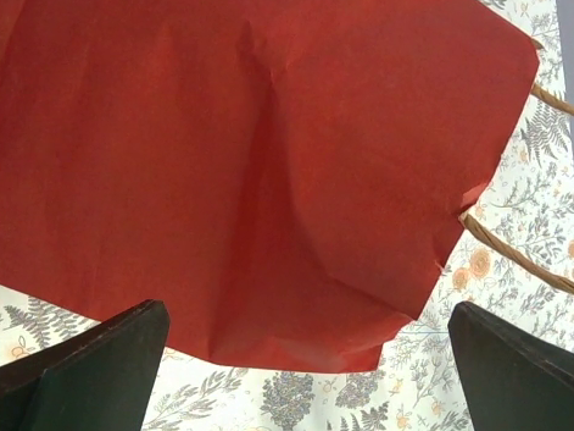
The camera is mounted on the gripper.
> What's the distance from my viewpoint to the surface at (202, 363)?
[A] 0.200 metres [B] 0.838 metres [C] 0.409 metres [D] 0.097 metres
[C]
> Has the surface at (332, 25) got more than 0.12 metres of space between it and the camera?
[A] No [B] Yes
[B]
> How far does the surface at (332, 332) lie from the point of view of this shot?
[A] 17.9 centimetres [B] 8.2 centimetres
[A]
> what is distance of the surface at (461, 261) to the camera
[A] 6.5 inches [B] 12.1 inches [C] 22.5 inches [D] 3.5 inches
[C]
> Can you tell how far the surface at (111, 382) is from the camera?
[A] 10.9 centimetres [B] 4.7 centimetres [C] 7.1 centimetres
[A]
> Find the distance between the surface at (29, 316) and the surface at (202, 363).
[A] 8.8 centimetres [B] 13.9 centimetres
[B]
